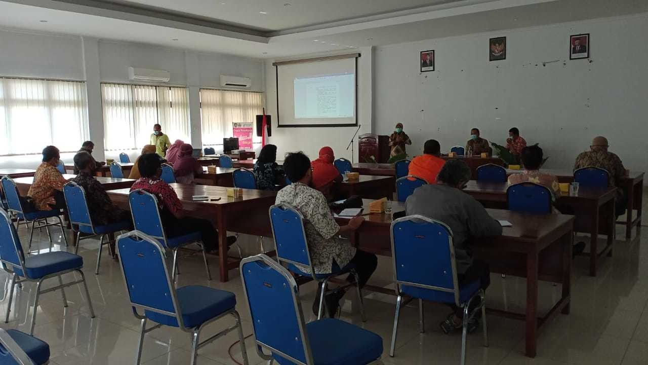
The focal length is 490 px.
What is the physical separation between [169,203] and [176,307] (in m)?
1.89

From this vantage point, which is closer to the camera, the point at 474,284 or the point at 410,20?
the point at 474,284

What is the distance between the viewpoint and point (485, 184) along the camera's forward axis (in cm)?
529

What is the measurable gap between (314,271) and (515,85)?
9020 mm

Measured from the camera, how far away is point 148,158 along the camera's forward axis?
13.1 feet

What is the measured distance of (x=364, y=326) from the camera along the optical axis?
3305 millimetres

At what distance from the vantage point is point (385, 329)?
3242mm

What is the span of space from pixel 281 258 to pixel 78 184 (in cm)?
245

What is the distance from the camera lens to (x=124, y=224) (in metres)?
4.66

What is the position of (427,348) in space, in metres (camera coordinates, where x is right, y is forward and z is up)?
(0.63, 2.95, -1.01)

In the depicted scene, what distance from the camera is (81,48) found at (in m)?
10.6

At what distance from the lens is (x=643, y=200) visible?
848 centimetres

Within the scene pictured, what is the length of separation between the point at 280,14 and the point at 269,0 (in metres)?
1.14

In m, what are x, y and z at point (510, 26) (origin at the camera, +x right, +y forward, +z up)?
(3.86, 10.08, 3.23)

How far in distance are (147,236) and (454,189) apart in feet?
5.48

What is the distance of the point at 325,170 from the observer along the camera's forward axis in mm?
5121

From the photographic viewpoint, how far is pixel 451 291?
8.47ft

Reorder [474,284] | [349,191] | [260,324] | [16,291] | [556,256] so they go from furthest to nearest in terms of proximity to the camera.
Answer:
[349,191], [16,291], [556,256], [474,284], [260,324]

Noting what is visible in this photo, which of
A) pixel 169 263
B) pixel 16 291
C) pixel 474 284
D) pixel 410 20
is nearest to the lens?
pixel 474 284

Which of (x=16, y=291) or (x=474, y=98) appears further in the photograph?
(x=474, y=98)

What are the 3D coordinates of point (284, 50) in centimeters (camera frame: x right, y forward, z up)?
(-104, 1291, 351)

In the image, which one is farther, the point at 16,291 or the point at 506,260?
the point at 16,291

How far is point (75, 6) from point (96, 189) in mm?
5233
